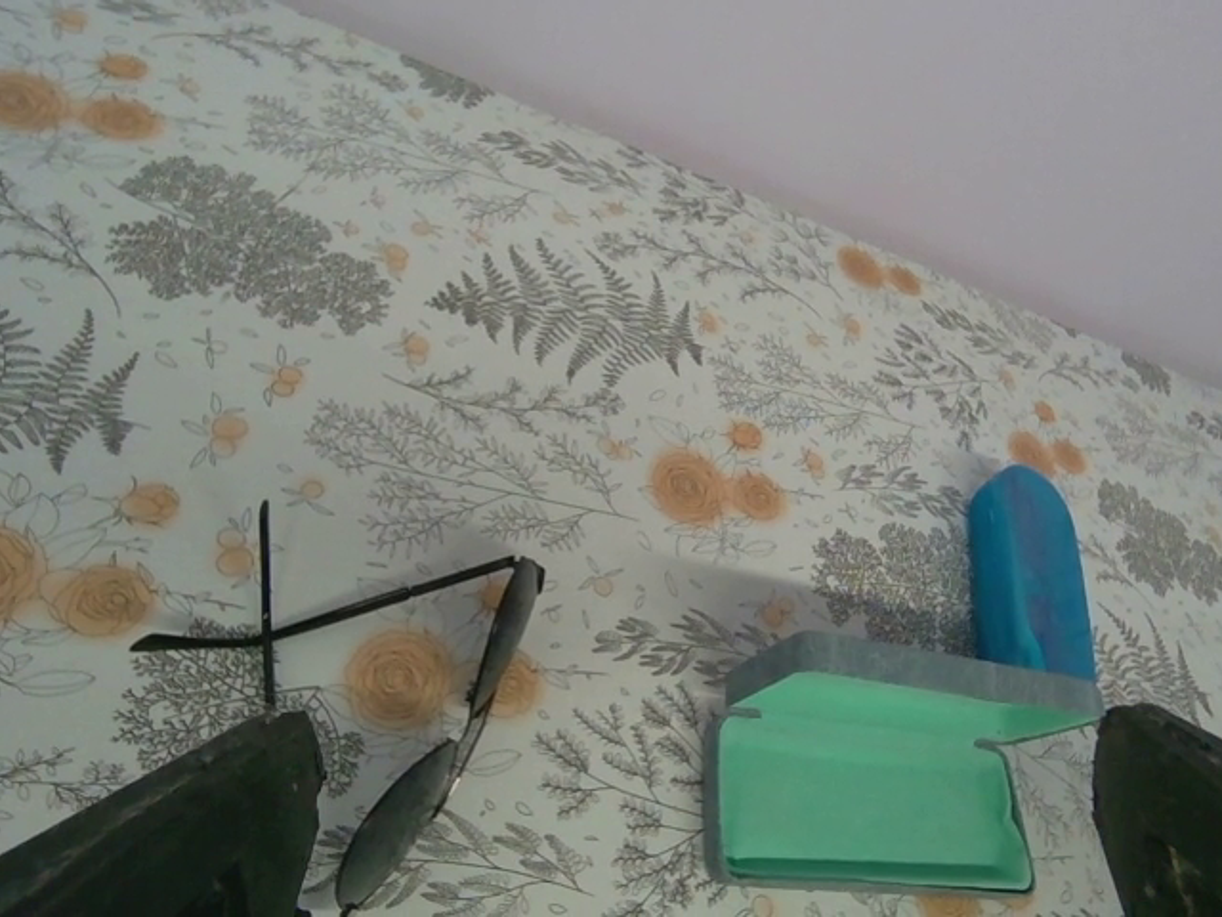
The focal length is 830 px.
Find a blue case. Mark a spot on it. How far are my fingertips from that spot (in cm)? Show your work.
Where the fingertips would meet: at (703, 755), depth ≈ 9.5 cm
Blue case: at (1030, 597), depth ≈ 44.4 cm
Ahead = object depth - fingertip depth = 44.4 - 9.5 = 34.9 cm
Right of the fingertips ≈ 18.3 cm
Down from the fingertips ≈ 4.1 cm
Total distance = sqrt(ahead^2 + right^2 + down^2) = sqrt(34.9^2 + 18.3^2 + 4.1^2) = 39.6 cm
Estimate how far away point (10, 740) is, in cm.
25.9
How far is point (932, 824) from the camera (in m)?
0.39
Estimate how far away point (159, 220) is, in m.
0.38
